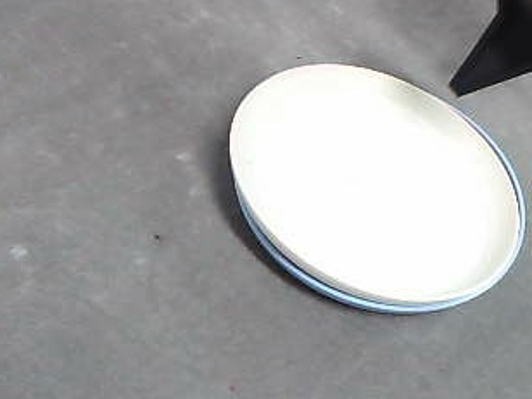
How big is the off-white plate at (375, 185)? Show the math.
Actual size ≈ 20.3 cm
Edges: (235, 114), (508, 270)
Size in the image = √((508 − 235)² + (270 − 114)²) = 314 px
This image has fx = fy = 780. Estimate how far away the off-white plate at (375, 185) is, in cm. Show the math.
Distance from the camera = focal length × actual size / size in the image = 780 × 20.3 / 314 = 50.4 cm
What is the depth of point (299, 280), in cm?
48.8
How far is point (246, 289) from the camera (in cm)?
47.7
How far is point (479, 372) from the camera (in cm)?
48.2
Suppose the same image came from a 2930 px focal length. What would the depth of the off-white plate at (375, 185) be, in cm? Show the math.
Distance from the camera = focal length × actual size / size in the image = 2930 × 20.3 / 314 = 189.4 cm
